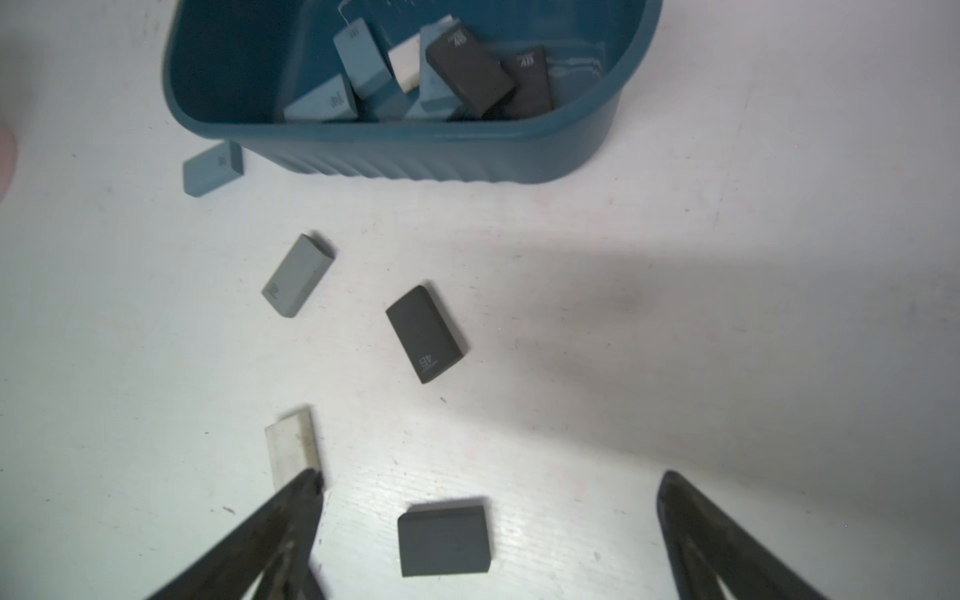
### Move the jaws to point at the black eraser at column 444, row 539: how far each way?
left 2.0 cm; down 8.4 cm

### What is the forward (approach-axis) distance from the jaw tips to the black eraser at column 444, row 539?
3.5 cm

